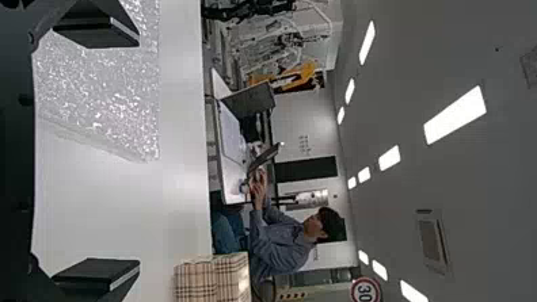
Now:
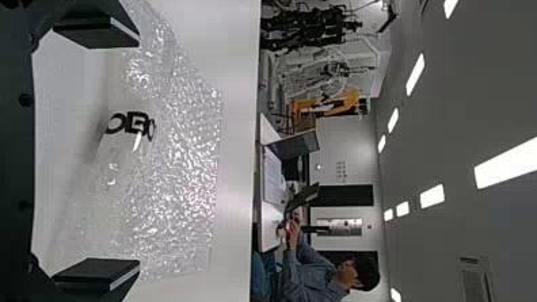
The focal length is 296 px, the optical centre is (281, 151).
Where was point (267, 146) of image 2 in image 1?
[222, 101]
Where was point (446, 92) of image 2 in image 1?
[396, 57]
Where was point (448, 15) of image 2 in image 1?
out of view
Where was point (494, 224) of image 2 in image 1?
[443, 174]
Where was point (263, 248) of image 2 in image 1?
[227, 200]
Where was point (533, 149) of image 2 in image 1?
[471, 100]
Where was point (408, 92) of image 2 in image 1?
[362, 61]
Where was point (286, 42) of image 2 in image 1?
[236, 11]
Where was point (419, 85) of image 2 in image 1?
[371, 54]
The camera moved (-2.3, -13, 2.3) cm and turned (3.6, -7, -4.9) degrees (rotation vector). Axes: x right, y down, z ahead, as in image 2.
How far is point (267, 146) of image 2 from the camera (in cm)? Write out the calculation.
Match in image 1: (222, 101)
Lens distortion: small
Without the rotation = (222, 101) rotated by (-3.6, 7, 4.9) degrees = (263, 117)
Parallax in y = 117 - 146 = -29 px
Pixels from centre = 117 - 151 = -34 px
Depth = (focal length × move down - pixels from centre × move ahead) / parallax = (296 × (-13) - (-34) × 2.3) / (-29) = (-3848 - (-78.2)) / (-29) = -3769.8 / (-29) = 130.0 cm
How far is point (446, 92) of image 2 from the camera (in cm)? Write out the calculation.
Match in image 1: (396, 57)
Lens distortion: small
Without the rotation = (396, 57) rotated by (-3.6, 7, 4.9) degrees = (445, 84)
Parallax in y = 84 - 92 = -8 px, too small to triangulate
Estimated depth ≈ 436.4 cm
